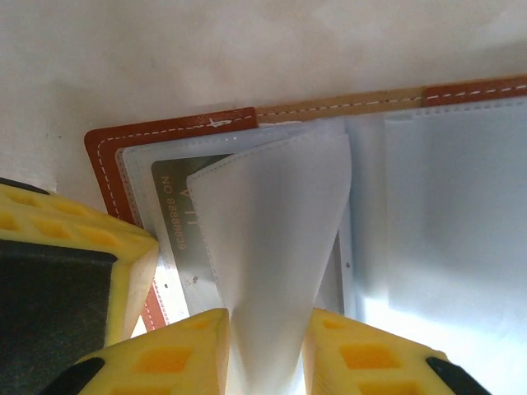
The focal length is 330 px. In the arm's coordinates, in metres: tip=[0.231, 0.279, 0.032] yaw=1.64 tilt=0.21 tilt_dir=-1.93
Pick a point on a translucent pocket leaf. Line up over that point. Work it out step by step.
Translucent pocket leaf: at (271, 214)
Where the gripper would land: (269, 308)
Offset right in the picture ≈ 0.000 m
Offset up in the picture ≈ 0.030 m
Picture right, in the arm's axes = (cos(yaw), sin(yaw)) = (cos(1.64), sin(1.64)) = (-0.069, 0.998)
Picture up, in the arm's axes = (-sin(yaw), cos(yaw)) = (-0.998, -0.069)
Move = offset right × picture right + offset up × picture up = 0.000 × (-0.069, 0.998) + 0.030 × (-0.998, -0.069) = (-0.030, -0.002) m
Goal = tip + move = (0.231, 0.279) + (-0.030, -0.002) = (0.201, 0.277) m
Length of the move = √((-0.030)² + (-0.002)²) = 0.030 m
Lined up before moving (within 0.02 m)? 0.030 ≥ 0.02, so no
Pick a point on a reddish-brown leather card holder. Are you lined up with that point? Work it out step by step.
Reddish-brown leather card holder: at (103, 160)
Where the gripper would land: (269, 308)
Offset right in the picture ≈ -0.058 m
Offset up in the picture ≈ 0.041 m
Picture right, in the arm's axes = (cos(yaw), sin(yaw)) = (cos(1.64), sin(1.64)) = (-0.069, 0.998)
Picture up, in the arm's axes = (-sin(yaw), cos(yaw)) = (-0.998, -0.069)
Move = offset right × picture right + offset up × picture up = -0.058 × (-0.069, 0.998) + 0.041 × (-0.998, -0.069) = (-0.037, -0.061) m
Goal = tip + move = (0.231, 0.279) + (-0.037, -0.061) = (0.194, 0.218) m
Length of the move = √((-0.037)² + (-0.061)²) = 0.071 m
Lined up (within 0.02 m)? 0.071 ≥ 0.02, so no
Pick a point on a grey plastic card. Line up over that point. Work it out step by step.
Grey plastic card: at (178, 206)
Where the gripper would land: (269, 308)
Offset right in the picture ≈ -0.030 m
Offset up in the picture ≈ 0.028 m
Picture right, in the arm's axes = (cos(yaw), sin(yaw)) = (cos(1.64), sin(1.64)) = (-0.069, 0.998)
Picture up, in the arm's axes = (-sin(yaw), cos(yaw)) = (-0.998, -0.069)
Move = offset right × picture right + offset up × picture up = -0.030 × (-0.069, 0.998) + 0.028 × (-0.998, -0.069) = (-0.026, -0.032) m
Goal = tip + move = (0.231, 0.279) + (-0.026, -0.032) = (0.205, 0.247) m
Length of the move = √((-0.026)² + (-0.032)²) = 0.041 m
Lined up before moving (within 0.02 m)? 0.041 ≥ 0.02, so no
